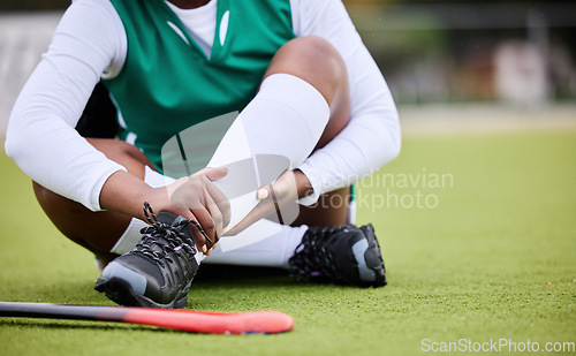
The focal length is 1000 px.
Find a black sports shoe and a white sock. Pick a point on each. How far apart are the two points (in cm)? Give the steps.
Black sports shoe: at (154, 265), depth ≈ 149.9 cm
White sock: at (270, 134), depth ≈ 162.8 cm
Difference across the image ≈ 26.4 cm
Depth difference = 162.8 - 149.9 = 12.9 cm
Straight-line distance = sqrt(difference across the image^2 + depth difference^2) = sqrt(26.4^2 + 12.9^2) = 29.4 cm
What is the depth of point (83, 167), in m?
1.540
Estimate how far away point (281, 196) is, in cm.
165.4
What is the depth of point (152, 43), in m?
1.794
